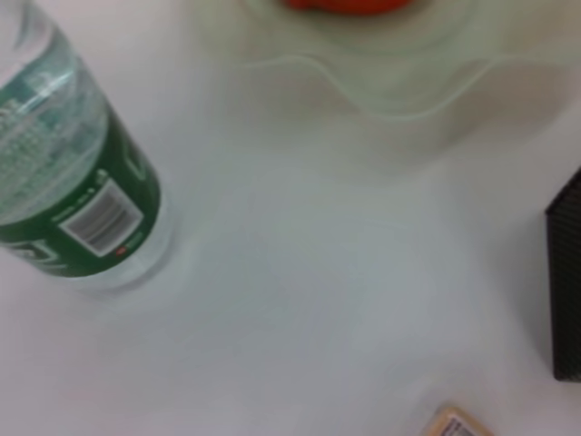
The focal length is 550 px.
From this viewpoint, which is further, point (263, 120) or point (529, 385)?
point (263, 120)

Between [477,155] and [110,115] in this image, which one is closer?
[110,115]

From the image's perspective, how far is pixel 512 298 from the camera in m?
0.218

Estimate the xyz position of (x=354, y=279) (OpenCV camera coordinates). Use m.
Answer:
(0.024, 0.025, 0.225)

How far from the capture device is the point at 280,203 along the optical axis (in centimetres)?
24.0

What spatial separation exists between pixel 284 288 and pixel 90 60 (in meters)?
0.155

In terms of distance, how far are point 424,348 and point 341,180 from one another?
79 millimetres

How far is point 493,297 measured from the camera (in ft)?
0.716

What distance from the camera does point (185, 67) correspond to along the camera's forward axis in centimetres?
27.2

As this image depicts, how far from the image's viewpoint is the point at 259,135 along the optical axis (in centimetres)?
25.4

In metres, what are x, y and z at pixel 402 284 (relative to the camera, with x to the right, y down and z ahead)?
(0.043, 0.026, 0.223)

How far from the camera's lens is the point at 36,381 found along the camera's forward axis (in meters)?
0.218

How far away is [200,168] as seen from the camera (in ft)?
0.819

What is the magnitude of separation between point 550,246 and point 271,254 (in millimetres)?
112

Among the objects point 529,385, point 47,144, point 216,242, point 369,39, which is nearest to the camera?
point 47,144

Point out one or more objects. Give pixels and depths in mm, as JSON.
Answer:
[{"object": "bottle", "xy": [64, 182], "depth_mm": 157}, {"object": "pen holder", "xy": [567, 273], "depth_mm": 201}]

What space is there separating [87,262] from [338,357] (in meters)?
0.099

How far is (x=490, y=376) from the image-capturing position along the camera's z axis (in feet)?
0.680
